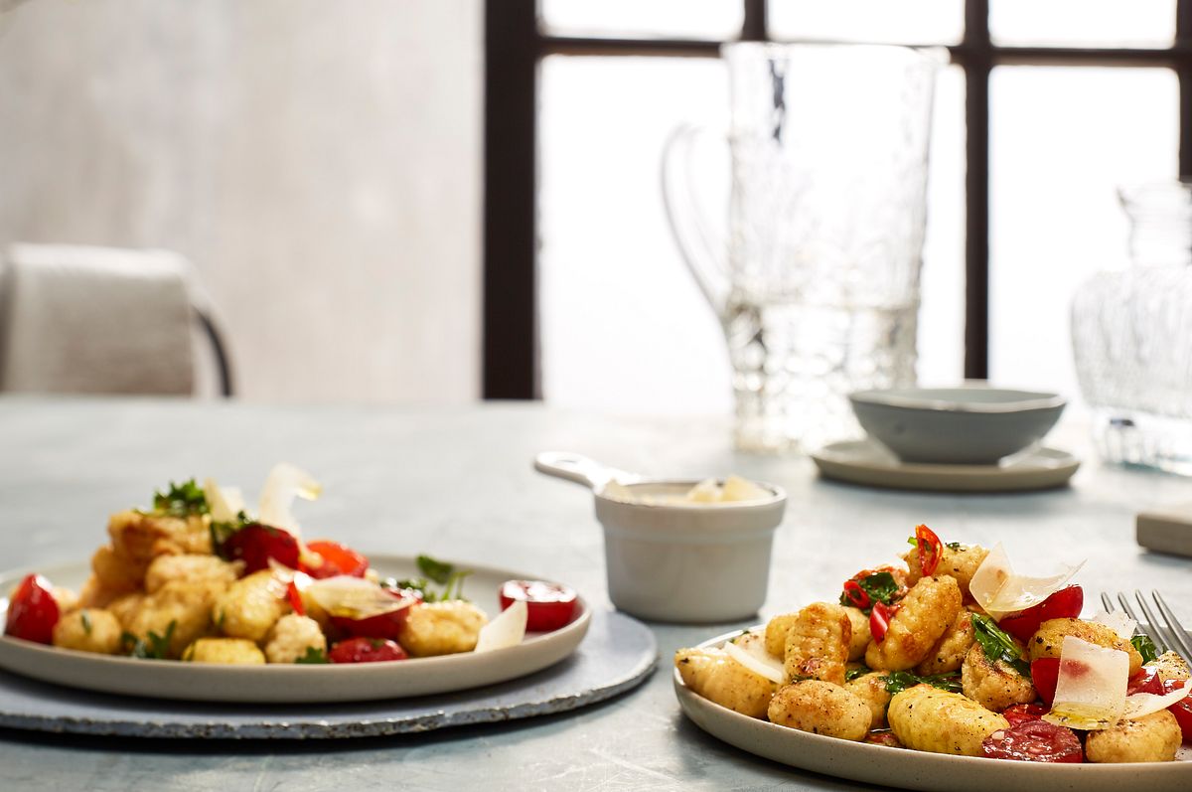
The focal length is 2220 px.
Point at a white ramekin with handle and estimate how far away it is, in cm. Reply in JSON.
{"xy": [677, 544], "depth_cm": 93.2}
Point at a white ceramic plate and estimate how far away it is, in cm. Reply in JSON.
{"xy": [944, 476], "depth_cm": 127.9}
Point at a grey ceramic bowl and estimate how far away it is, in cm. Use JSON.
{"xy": [956, 421], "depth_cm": 128.0}
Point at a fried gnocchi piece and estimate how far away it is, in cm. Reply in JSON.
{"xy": [941, 720], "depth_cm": 73.8}
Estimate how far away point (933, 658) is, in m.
0.78
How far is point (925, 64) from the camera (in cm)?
139.0
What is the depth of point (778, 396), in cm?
143.1
